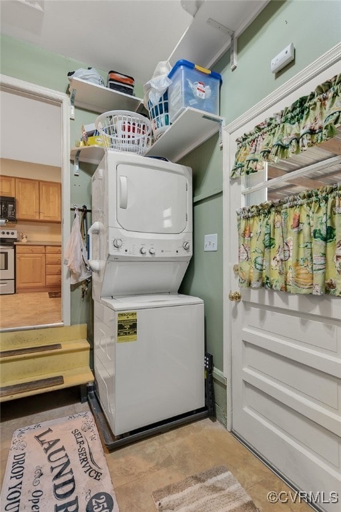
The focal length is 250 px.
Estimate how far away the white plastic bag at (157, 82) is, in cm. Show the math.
Edge pixels: (169, 64), (144, 105)
True size ≈ 36.2 cm
Apparent size = √((169 - 144)² + (105 - 64)²) = 48 px
Depth = focal length × true size / apparent size = 250 × 36.2 / 48 = 188.5 cm
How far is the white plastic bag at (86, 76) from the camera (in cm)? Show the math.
Edge pixels: (67, 73), (104, 83)
True size ≈ 31.9 cm
Apparent size = √((104 - 67)² + (83 - 73)²) = 38 px
Depth = focal length × true size / apparent size = 250 × 31.9 / 38 = 209.9 cm
